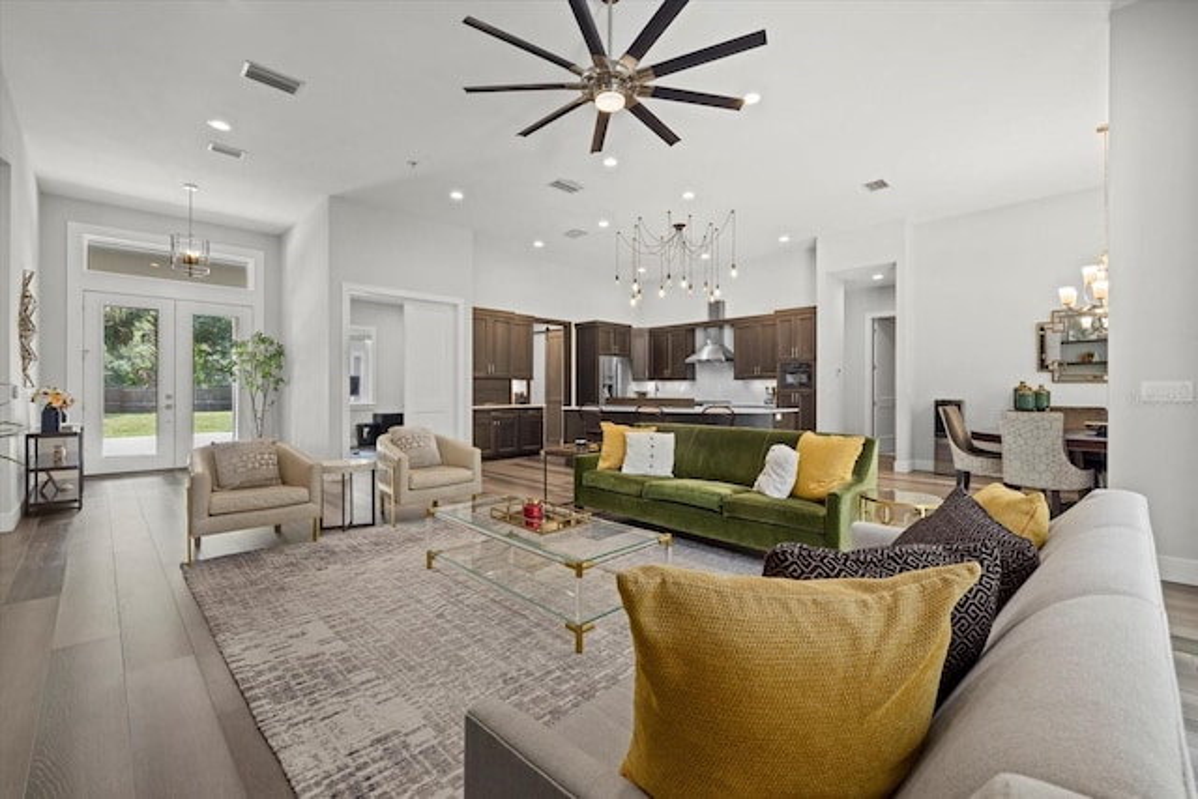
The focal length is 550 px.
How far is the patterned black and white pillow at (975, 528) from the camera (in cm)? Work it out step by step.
Endpoints: (919, 518), (1015, 593)
Physical size ≈ 29.6 cm
Size in the image = √((1015 - 919)² + (593 - 518)²) = 122 px
Distance = focal length · physical size / size in the image = 550 · 29.6 / 122 = 133.4 cm
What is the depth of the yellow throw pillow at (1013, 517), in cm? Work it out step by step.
Endpoints: (974, 493), (1046, 540)
Physical size ≈ 23.8 cm
Size in the image = √((1046 - 974)² + (540 - 493)²) = 86 px
Distance = focal length · physical size / size in the image = 550 · 23.8 / 86 = 152.2 cm
